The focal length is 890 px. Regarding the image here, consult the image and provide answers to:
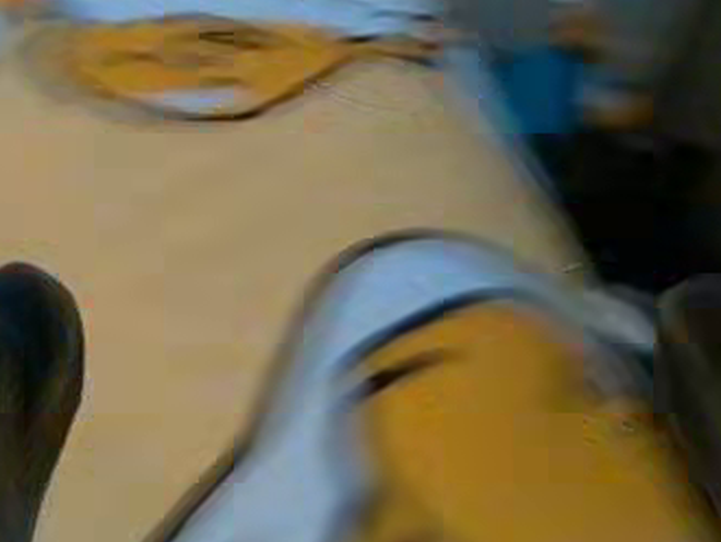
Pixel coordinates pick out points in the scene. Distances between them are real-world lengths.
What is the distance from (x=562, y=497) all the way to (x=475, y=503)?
0.02 m

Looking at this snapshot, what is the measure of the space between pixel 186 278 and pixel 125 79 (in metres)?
0.11

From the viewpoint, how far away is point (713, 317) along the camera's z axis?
0.316 ft

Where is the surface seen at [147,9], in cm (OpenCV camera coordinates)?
(-8.7, -10.6, 35.5)

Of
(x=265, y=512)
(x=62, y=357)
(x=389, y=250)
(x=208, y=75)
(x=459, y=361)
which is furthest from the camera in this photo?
(x=208, y=75)

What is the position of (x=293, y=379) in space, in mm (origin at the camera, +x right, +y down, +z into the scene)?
(-15, 24, 199)

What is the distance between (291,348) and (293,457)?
31mm

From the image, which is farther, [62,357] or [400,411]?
[400,411]

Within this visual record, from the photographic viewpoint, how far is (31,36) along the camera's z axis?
318mm

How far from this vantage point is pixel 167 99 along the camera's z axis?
29.8 cm

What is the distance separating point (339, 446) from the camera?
187 millimetres

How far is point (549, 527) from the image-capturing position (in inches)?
7.10

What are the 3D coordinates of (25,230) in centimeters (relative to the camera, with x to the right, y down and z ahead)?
(-8.8, -1.0, 22.7)

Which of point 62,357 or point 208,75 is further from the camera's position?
point 208,75

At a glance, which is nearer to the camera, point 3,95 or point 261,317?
point 261,317

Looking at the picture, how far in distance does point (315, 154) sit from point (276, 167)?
1.7 centimetres

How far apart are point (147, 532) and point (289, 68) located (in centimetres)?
21.0

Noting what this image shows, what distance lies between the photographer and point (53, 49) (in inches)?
12.34

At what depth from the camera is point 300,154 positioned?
28.4 cm

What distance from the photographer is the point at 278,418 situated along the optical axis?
0.19 meters

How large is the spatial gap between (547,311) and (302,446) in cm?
8.0

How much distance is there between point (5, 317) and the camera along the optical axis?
8.4cm

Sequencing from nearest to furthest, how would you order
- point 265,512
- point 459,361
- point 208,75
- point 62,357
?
point 62,357, point 265,512, point 459,361, point 208,75
